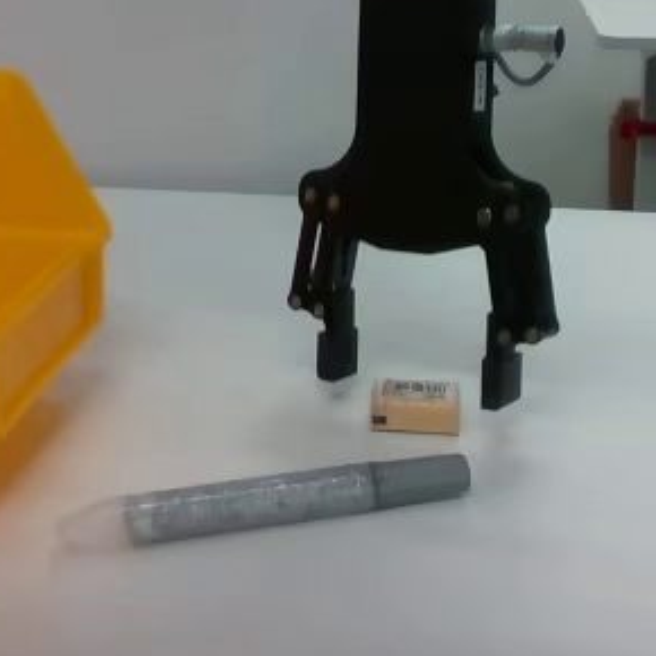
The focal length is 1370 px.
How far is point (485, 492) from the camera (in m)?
0.446
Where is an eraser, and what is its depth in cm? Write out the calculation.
Location: (415, 403)
Edges: (372, 404), (460, 409)
Apparent size = sqrt((460 - 372)**2 + (409 - 404)**2) = 88 px
Actual size ~ 3.1 cm
Distance = focal length * actual size / apparent size = 1370 * 3.1 / 88 = 48.3 cm
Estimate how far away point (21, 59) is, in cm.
84.2
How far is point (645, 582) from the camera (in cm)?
39.3
